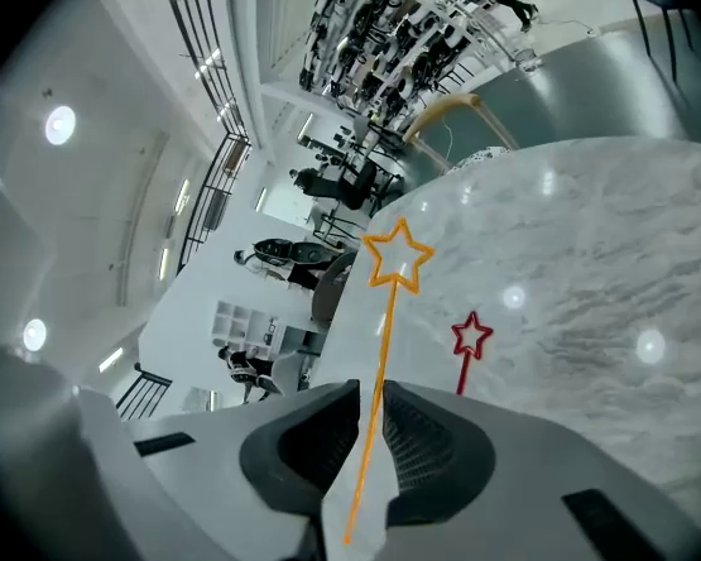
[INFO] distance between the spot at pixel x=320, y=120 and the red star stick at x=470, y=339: 856.5 centimetres
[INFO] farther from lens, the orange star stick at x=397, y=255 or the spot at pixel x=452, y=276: the orange star stick at x=397, y=255
